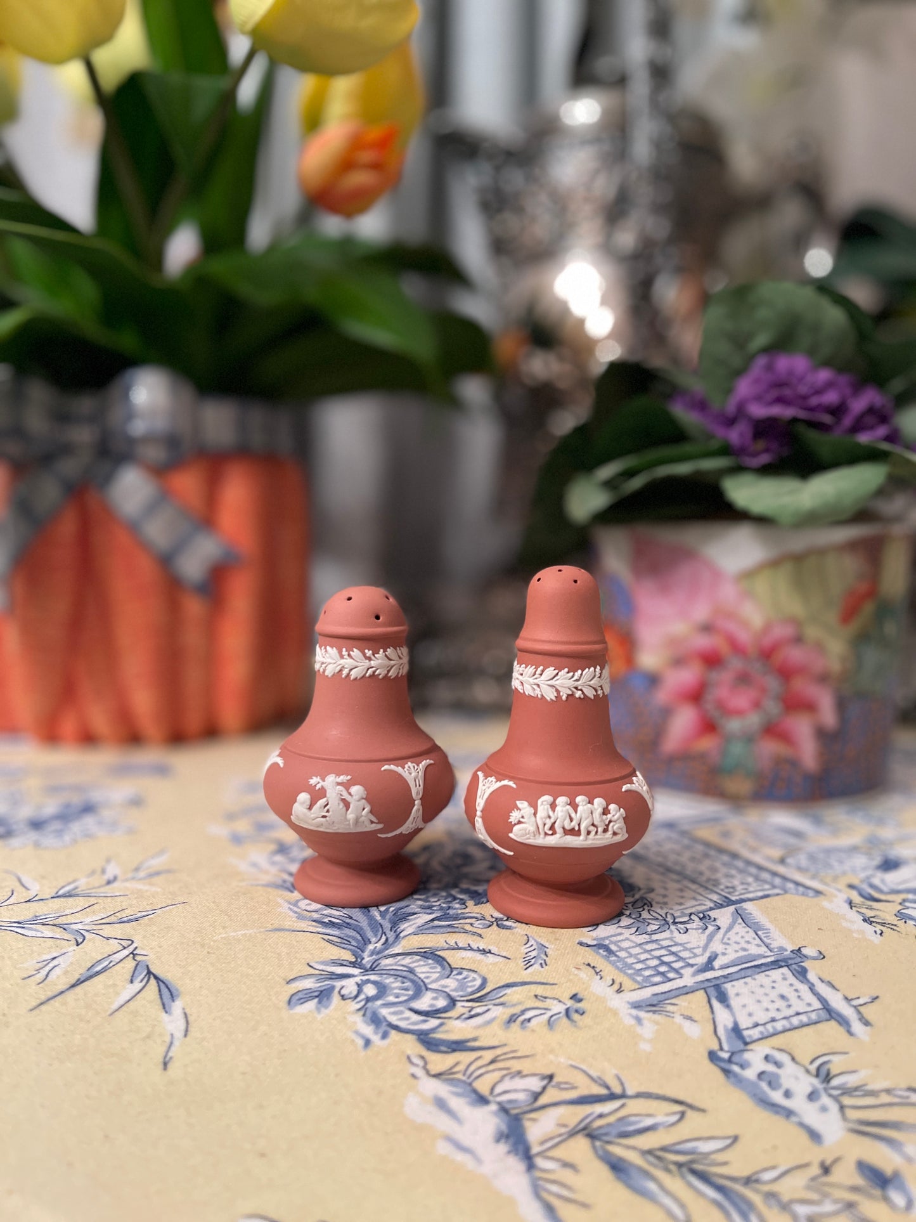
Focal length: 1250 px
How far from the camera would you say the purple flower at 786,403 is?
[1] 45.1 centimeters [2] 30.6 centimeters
[1]
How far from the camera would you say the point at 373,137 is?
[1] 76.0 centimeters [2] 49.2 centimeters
[2]
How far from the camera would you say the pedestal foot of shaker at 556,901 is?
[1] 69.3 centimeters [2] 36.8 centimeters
[2]
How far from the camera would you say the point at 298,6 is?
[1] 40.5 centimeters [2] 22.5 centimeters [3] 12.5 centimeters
[1]
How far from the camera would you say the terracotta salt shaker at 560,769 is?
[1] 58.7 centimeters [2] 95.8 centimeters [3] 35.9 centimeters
[3]
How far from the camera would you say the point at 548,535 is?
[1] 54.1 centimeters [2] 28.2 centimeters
[1]
